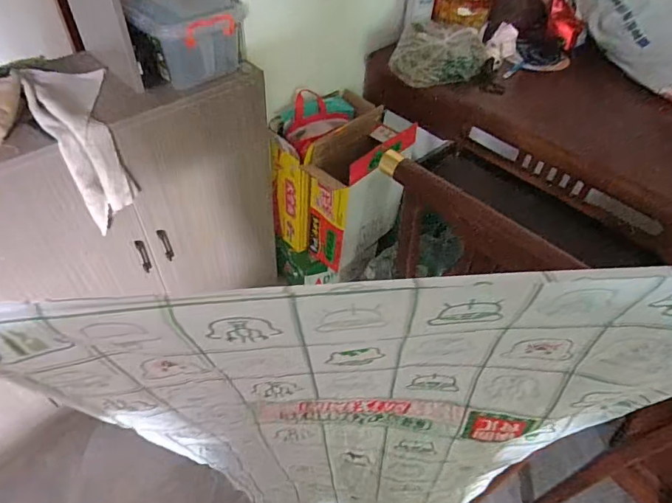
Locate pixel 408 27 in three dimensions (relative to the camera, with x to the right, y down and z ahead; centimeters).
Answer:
(21.3, -65.5, 129.6)

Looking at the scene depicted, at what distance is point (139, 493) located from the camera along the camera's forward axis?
1.241m

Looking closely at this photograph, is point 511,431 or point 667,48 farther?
point 667,48

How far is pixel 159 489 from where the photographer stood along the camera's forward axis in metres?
1.254

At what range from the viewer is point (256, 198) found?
51.83 inches

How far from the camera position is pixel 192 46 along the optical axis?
3.077 ft

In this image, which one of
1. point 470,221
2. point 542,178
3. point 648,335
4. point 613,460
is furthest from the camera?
point 542,178

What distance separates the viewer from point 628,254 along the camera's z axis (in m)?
1.217

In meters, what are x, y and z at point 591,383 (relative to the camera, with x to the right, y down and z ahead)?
(0.223, 0.116, 0.387)

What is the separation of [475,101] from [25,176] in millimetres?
1160

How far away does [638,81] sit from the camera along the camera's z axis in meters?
1.305

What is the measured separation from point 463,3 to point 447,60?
25.2cm

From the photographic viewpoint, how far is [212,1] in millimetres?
910

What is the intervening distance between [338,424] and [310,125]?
99.7 centimetres

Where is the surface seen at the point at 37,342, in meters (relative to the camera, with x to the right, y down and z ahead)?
(-0.202, 0.062, 0.299)

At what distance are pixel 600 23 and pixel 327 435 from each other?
1.446m

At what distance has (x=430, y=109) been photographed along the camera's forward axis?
1.438 m

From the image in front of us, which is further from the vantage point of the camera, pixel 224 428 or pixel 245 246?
pixel 245 246

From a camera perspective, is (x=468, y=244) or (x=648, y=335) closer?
(x=648, y=335)

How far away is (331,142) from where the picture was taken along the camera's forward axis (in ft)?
4.085

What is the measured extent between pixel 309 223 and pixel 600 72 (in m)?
1.032

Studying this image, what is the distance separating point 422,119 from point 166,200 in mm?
864

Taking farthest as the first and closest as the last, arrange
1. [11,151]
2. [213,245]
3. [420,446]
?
[213,245], [11,151], [420,446]
